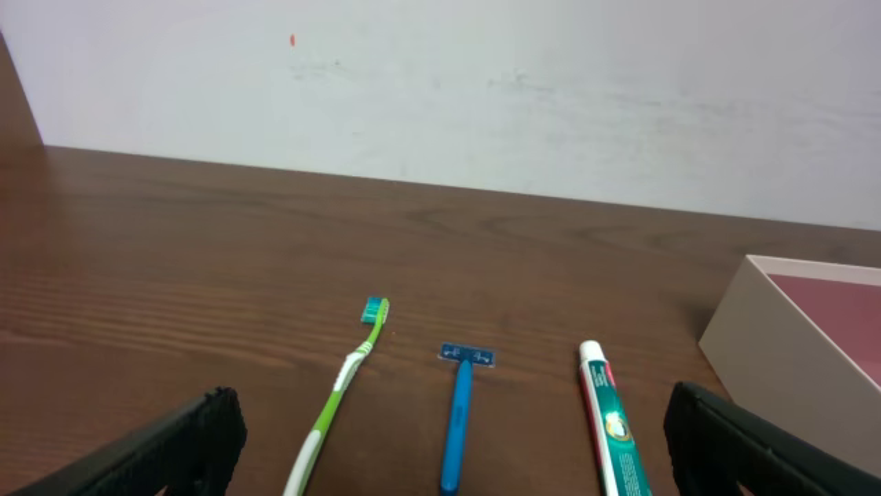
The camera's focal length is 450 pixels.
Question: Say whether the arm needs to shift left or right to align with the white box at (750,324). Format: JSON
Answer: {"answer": "right"}

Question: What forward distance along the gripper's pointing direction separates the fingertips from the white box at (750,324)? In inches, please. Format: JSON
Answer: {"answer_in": 7.6}

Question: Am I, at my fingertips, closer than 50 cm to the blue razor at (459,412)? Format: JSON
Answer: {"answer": true}

